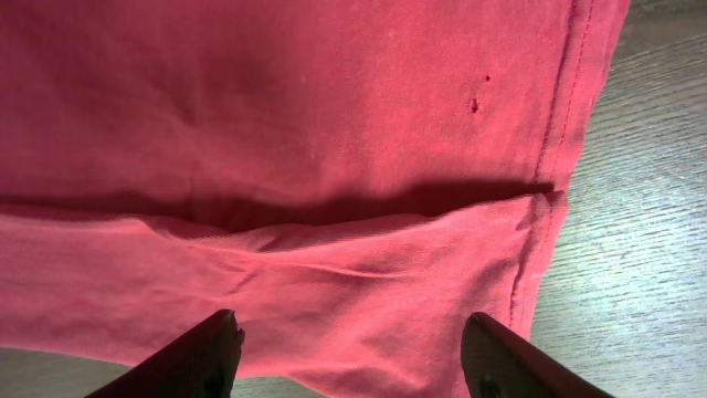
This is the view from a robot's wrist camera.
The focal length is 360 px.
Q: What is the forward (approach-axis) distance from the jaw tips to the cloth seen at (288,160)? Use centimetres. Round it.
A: Around 8 centimetres
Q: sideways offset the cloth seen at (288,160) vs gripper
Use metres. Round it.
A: 0.03 metres to the left
